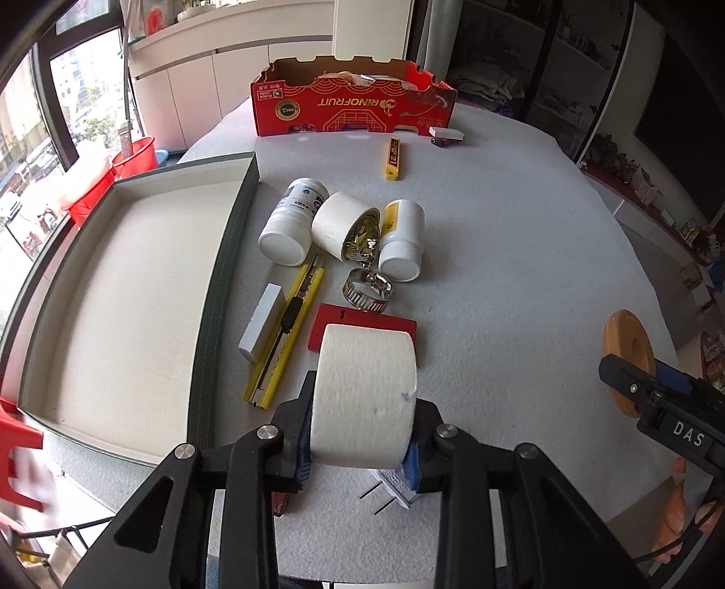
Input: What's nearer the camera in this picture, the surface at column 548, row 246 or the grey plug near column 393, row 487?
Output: the grey plug near column 393, row 487
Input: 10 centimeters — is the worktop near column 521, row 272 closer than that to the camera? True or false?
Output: false
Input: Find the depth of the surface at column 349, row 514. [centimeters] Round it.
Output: 13 centimeters
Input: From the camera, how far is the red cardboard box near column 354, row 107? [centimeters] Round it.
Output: 31 centimeters
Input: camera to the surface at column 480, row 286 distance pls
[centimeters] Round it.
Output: 22 centimeters
